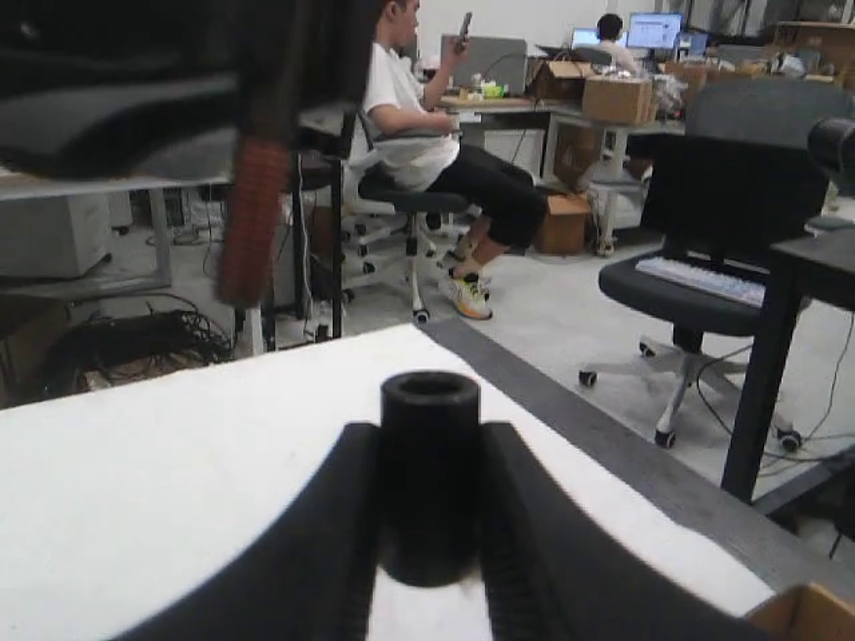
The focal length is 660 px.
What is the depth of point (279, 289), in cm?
251.2
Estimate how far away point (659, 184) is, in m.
2.015
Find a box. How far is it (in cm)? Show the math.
Pixel: (559, 237)
Endpoints: (557, 254), (567, 195)
Size in the image = sqrt((567 - 557)**2 + (254 - 195)**2) = 60 px
Real size ~ 31.0 cm
Depth = focal length * real size / size in the image = 660 * 31.0 / 60 = 341.0 cm
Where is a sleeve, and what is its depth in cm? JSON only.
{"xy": [381, 86], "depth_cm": 228.0}
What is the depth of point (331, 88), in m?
0.106
